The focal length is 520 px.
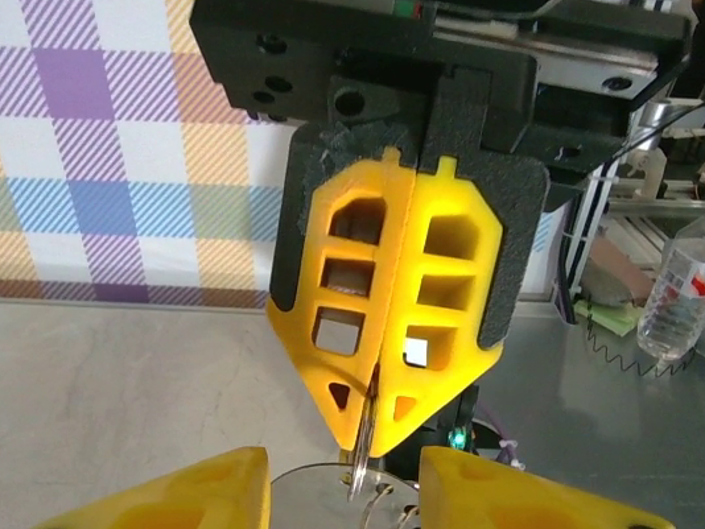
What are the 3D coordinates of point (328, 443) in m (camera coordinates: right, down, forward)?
(-0.027, 0.196, 0.558)

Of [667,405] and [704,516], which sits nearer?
[704,516]

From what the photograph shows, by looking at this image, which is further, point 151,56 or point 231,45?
point 151,56

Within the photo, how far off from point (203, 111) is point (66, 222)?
286 mm

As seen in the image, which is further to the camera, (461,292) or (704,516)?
(704,516)

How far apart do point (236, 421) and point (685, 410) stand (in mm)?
533

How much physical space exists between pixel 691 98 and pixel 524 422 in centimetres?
46.0

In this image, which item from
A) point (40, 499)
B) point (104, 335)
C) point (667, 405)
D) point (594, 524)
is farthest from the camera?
point (104, 335)

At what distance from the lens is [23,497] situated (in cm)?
48.0

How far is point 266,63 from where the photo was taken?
112mm

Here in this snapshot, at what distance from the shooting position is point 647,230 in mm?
1057

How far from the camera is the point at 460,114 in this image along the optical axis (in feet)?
0.334

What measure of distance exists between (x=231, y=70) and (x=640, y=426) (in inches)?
25.39

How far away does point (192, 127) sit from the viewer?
27.58 inches

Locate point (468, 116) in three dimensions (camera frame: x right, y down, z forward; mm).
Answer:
(22, -29, 102)

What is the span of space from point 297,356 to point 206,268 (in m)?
0.737

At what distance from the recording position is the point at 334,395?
11.1cm

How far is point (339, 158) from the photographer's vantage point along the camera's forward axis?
0.340ft

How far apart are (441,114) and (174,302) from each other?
0.811 meters

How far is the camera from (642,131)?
26.26 inches

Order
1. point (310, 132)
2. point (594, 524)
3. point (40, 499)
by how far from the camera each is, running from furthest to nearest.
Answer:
point (40, 499)
point (310, 132)
point (594, 524)

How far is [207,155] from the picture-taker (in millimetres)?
720

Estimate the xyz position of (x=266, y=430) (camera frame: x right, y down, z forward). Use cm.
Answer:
(-9.6, 18.5, 56.8)
